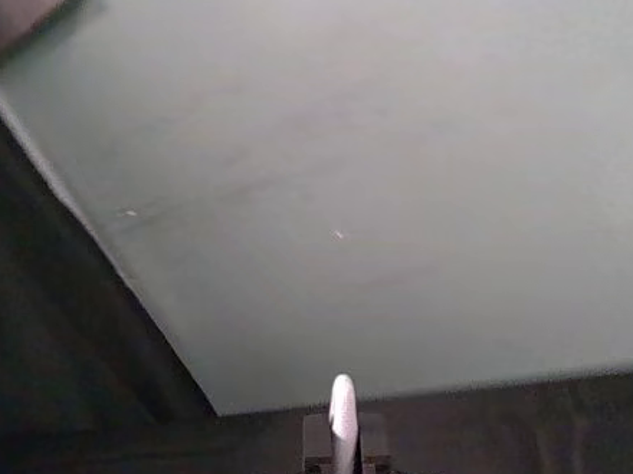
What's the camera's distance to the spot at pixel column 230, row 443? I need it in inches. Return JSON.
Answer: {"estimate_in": 21.5}
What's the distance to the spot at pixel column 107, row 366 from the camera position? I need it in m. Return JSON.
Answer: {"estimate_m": 0.999}
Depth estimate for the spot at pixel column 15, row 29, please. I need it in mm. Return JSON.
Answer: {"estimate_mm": 770}
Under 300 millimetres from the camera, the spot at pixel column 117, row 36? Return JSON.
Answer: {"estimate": false}
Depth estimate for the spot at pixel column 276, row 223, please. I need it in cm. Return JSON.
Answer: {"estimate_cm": 83.9}
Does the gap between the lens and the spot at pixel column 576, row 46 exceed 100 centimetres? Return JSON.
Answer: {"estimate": false}
